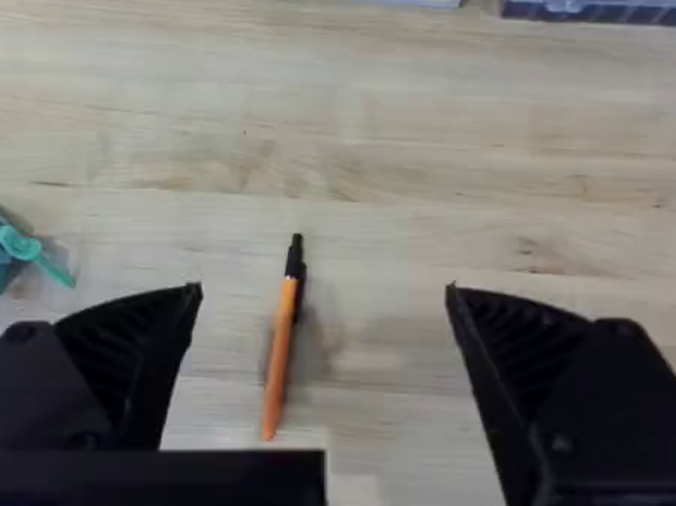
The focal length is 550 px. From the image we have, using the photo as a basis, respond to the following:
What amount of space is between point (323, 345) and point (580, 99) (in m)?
0.273

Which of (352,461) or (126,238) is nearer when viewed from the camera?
(352,461)

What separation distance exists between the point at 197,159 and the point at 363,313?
173mm

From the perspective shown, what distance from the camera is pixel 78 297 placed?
15.62 inches

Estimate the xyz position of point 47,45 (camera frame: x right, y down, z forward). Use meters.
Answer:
(-0.236, -0.169, 0.436)

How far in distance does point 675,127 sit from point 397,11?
0.758 feet

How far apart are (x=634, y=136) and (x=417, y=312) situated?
21.4 cm

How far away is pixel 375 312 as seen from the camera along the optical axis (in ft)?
1.299

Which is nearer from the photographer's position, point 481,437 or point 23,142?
point 481,437

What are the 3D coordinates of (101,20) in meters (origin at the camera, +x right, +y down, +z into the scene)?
(-0.194, -0.191, 0.440)

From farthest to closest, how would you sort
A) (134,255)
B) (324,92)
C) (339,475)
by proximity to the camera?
(324,92), (134,255), (339,475)

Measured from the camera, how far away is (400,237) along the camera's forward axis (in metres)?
0.407

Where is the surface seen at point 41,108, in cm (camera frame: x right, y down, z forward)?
(-23.5, -11.5, 42.5)

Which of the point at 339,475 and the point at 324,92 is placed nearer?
the point at 339,475

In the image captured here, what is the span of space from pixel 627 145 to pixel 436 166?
144 millimetres

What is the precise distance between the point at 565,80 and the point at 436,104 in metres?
0.102

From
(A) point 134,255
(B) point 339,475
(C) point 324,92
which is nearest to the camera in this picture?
(B) point 339,475

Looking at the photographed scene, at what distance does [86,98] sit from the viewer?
1.400 ft

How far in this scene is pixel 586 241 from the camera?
16.03 inches

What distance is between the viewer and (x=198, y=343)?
0.391 metres

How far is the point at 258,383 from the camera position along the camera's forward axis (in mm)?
386

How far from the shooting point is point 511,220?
0.410 meters

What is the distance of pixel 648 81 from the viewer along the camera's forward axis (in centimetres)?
43.1
